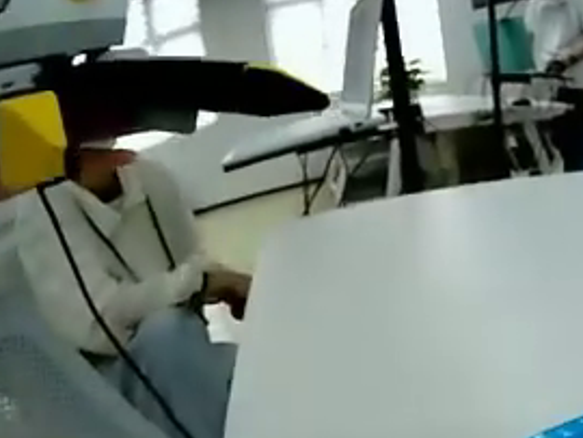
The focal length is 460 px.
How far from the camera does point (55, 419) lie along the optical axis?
0.186m

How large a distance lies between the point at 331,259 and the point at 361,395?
0.238 m

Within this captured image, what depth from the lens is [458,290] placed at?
0.355 m

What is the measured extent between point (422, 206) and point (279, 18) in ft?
12.701

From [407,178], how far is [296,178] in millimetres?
3495

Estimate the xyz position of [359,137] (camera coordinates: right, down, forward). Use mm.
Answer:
(100, -129, 706)

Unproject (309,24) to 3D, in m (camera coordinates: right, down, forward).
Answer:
(0.053, -1.797, 3.974)

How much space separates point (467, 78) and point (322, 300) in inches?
162.51

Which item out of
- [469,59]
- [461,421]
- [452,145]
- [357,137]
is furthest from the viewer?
[469,59]

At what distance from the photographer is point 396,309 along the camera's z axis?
1.151ft

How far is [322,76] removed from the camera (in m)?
4.090

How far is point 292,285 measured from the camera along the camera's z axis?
44.8 centimetres

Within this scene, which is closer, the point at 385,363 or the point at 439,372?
the point at 439,372

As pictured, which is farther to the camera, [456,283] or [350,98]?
[350,98]

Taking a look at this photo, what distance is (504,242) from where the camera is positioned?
429 millimetres

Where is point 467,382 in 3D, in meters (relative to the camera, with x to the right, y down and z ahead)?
(0.103, 0.097, 0.243)

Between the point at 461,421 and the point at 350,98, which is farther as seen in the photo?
the point at 350,98

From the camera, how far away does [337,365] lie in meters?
0.299

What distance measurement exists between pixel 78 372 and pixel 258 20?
14.015 feet

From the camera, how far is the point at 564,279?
33.0 cm

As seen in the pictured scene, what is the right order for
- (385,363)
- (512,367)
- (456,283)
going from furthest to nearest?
(456,283) > (385,363) > (512,367)

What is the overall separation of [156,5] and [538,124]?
12.081 feet

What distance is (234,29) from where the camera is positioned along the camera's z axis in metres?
4.046
